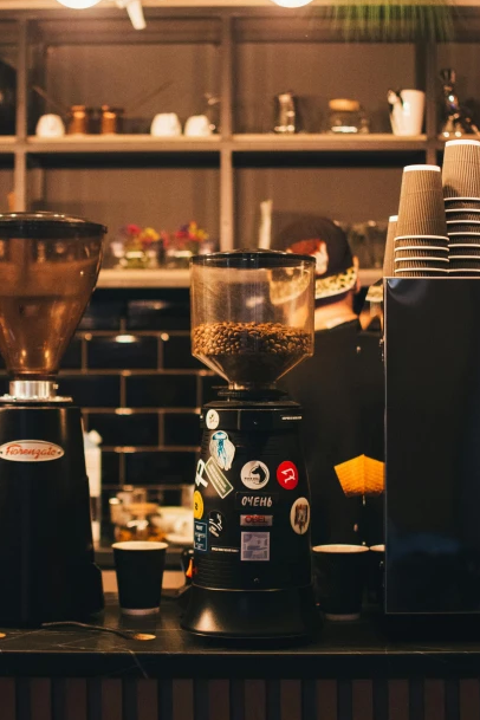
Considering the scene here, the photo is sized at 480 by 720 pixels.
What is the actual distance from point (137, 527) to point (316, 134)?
4.66 ft

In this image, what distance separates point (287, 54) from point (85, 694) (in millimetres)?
2563

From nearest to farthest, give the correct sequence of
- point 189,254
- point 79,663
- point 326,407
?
point 79,663, point 326,407, point 189,254

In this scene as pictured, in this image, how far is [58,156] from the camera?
10.7ft

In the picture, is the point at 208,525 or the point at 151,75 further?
the point at 151,75

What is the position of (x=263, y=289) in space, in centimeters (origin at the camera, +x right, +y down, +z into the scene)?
(3, -10, 150)

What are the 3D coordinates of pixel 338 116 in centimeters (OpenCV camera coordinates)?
(30, -75, 316)

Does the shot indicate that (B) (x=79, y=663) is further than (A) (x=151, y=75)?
No

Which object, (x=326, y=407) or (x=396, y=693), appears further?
(x=326, y=407)

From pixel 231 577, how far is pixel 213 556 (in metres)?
0.04

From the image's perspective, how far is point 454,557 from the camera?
4.67 feet

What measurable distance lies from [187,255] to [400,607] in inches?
74.6

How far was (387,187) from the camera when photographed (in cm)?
342

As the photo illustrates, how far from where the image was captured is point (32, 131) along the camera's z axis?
3.26m

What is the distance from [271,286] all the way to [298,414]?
0.20 metres

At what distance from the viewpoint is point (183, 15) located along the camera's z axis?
3.18m

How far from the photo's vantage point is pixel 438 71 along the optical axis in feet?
10.8

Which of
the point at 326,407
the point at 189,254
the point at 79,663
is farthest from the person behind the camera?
the point at 189,254

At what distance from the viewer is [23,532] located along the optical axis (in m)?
1.49

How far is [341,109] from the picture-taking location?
3.15 metres

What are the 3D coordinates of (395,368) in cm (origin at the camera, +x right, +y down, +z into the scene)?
(22, 1, 142)

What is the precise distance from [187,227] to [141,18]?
2.10ft

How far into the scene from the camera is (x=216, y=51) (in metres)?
3.42
